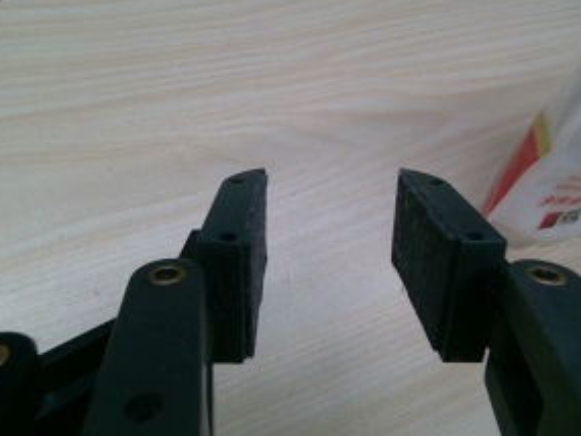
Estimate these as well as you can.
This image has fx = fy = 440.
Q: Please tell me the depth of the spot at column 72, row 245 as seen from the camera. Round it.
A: Maybe 16 centimeters.
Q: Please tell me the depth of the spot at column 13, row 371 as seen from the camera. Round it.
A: Maybe 6 centimeters.
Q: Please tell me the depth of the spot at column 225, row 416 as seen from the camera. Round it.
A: Maybe 13 centimeters.
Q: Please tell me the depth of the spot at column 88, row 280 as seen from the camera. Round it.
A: Maybe 15 centimeters.
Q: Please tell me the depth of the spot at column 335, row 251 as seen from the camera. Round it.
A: Maybe 17 centimeters.
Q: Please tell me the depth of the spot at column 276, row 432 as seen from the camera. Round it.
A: Maybe 13 centimeters.
